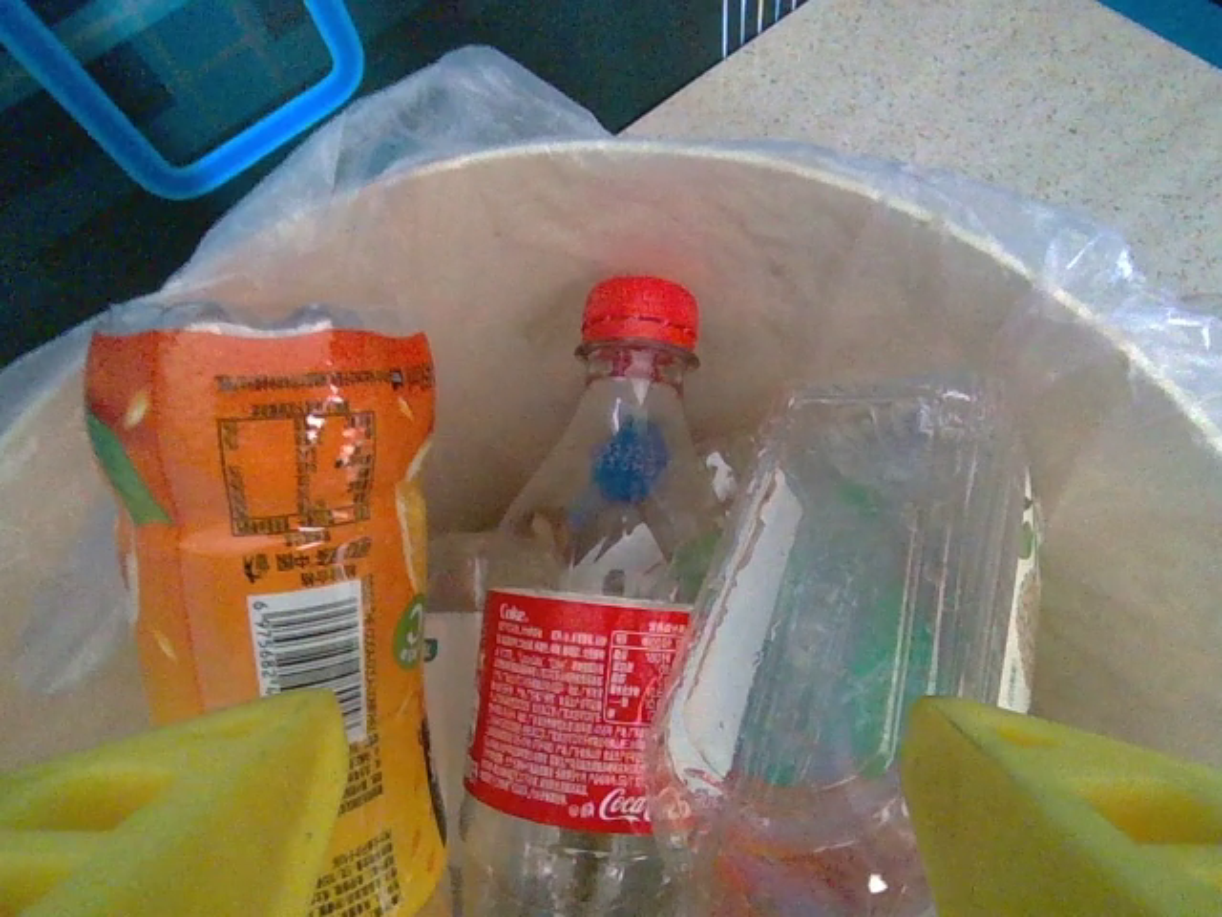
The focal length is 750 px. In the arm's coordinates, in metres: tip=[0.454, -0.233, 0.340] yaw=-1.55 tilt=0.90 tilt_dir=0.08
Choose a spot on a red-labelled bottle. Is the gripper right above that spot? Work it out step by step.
Red-labelled bottle: at (583, 709)
Spot straight below the gripper: (647, 754)
Gap right in the picture ≈ -0.013 m
Gap up in the picture ≈ 0.008 m
Picture right, in the arm's axes = (cos(yaw), sin(yaw)) = (cos(-1.55), sin(-1.55)) = (0.021, -1.000)
Picture up, in the arm's axes = (-sin(yaw), cos(yaw)) = (1.000, 0.021)
Move = gap right × picture right + gap up × picture up = -0.013 × (0.021, -1.000) + 0.008 × (1.000, 0.021) = (0.008, 0.013) m
New position = tip + move = (0.454, -0.233) + (0.008, 0.013) = (0.462, -0.220) m
Distance to move = √(0.008² + 0.013²) = 0.015 m
Lined up (within 0.02 m)? 0.015 < 0.02, so yes
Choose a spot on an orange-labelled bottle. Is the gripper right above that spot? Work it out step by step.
Orange-labelled bottle: at (258, 518)
Spot straight below the gripper: (647, 754)
Gap right in the picture ≈ -0.064 m
Gap up in the picture ≈ 0.035 m
Picture right, in the arm's axes = (cos(yaw), sin(yaw)) = (cos(-1.55), sin(-1.55)) = (0.021, -1.000)
Picture up, in the arm's axes = (-sin(yaw), cos(yaw)) = (1.000, 0.021)
Move = gap right × picture right + gap up × picture up = -0.064 × (0.021, -1.000) + 0.035 × (1.000, 0.021) = (0.034, 0.065) m
New position = tip + move = (0.454, -0.233) + (0.034, 0.065) = (0.488, -0.168) m
Distance to move = √(0.034² + 0.065²) = 0.073 m
Lined up (within 0.02 m)? 0.073 ≥ 0.02, so no
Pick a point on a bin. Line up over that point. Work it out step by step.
Bin: at (917, 209)
Spot straight below the gripper: (647, 754)
Gap right in the picture ≈ 0.058 m
Gap up in the picture ≈ 0.099 m
Picture right, in the arm's axes = (cos(yaw), sin(yaw)) = (cos(-1.55), sin(-1.55)) = (0.021, -1.000)
Picture up, in the arm's axes = (-sin(yaw), cos(yaw)) = (1.000, 0.021)
Move = gap right × picture right + gap up × picture up = 0.058 × (0.021, -1.000) + 0.099 × (1.000, 0.021) = (0.100, -0.056) m
New position = tip + move = (0.454, -0.233) + (0.100, -0.056) = (0.554, -0.289) m
Distance to move = √(0.100² + (-0.056)²) = 0.115 m
Already lined up (within 0.02 m)? 0.115 ≥ 0.02, so no
